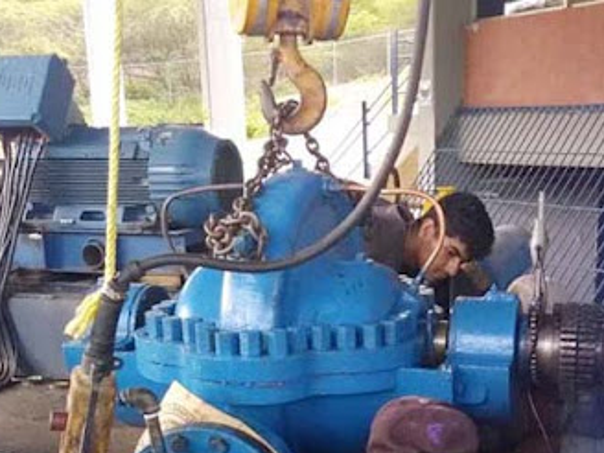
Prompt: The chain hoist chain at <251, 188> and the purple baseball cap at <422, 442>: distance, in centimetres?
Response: I get 65.9 cm.

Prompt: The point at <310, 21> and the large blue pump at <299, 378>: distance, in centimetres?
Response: I get 73.4 cm.

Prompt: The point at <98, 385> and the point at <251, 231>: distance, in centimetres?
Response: I get 47.2 cm.

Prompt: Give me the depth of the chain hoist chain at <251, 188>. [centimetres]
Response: About 301.4 cm.

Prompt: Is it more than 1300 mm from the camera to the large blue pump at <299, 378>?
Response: Yes

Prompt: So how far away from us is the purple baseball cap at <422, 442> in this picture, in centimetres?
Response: Roughly 283.1 cm.

